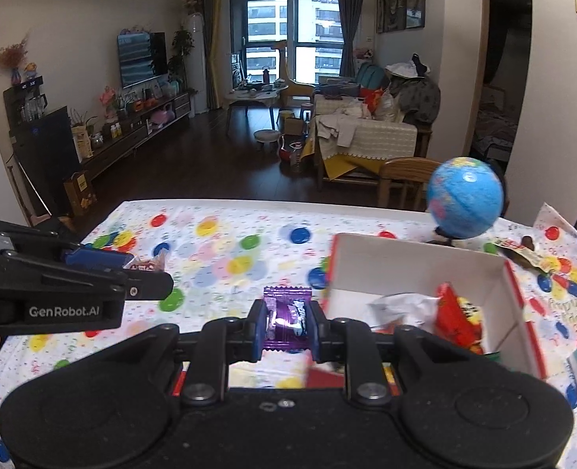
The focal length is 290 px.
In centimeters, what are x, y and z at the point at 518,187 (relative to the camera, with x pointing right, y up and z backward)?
(93.8, 19.5, -91.9)

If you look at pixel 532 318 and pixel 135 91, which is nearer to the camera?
pixel 532 318

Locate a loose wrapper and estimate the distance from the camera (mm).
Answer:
(526, 256), 473 mm

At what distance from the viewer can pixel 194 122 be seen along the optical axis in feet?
13.12

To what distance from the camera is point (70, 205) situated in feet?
6.44

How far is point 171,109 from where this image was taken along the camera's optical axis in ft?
11.85

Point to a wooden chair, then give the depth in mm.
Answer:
(404, 175), 884 mm

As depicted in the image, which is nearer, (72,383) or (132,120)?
(72,383)

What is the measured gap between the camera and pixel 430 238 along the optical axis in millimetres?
574

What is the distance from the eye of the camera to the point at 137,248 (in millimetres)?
548

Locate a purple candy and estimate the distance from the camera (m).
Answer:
(287,317), 0.133 m

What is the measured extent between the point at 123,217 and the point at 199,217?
0.684 feet

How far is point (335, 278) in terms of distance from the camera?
45.4 centimetres

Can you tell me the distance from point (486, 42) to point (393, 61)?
151.9 cm

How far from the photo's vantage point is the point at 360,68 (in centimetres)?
385.2

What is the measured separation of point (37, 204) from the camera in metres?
1.78

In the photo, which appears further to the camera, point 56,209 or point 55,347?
point 56,209

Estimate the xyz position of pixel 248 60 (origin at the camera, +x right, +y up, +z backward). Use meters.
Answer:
(-0.690, 2.988, -4.382)

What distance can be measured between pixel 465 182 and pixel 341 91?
2611mm

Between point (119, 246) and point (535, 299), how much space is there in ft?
2.80
